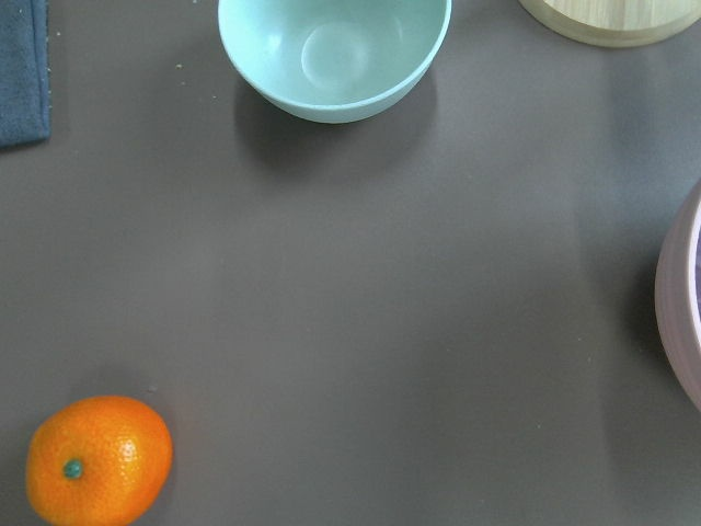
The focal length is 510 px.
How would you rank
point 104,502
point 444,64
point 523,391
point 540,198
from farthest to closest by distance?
point 444,64 → point 540,198 → point 523,391 → point 104,502

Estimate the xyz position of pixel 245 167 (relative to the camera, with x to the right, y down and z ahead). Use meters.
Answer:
(-0.071, -0.063, 0.340)

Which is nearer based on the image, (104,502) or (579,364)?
(104,502)

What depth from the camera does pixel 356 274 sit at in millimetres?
321

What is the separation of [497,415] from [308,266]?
14.6cm

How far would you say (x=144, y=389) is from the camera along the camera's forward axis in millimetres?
317

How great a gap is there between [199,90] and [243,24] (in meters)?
0.06

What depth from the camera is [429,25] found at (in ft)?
0.99

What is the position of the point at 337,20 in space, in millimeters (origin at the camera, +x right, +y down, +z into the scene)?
(-10, -165, 346)

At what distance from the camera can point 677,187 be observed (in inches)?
12.44

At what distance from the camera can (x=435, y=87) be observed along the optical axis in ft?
1.12

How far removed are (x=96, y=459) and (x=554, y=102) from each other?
33.9 cm

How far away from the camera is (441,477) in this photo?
0.29 metres

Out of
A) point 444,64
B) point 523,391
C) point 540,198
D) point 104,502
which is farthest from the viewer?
point 444,64

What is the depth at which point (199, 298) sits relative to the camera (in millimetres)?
325

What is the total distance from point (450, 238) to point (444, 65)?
12.0 centimetres

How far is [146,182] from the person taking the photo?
1.125 ft

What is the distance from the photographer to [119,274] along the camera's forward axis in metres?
0.33

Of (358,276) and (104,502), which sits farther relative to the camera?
(358,276)

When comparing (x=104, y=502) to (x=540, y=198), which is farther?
(x=540, y=198)

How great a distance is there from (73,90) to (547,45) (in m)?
0.33

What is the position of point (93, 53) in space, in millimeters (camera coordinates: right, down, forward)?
(-186, -150, 364)

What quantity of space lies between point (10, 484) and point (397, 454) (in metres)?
0.24
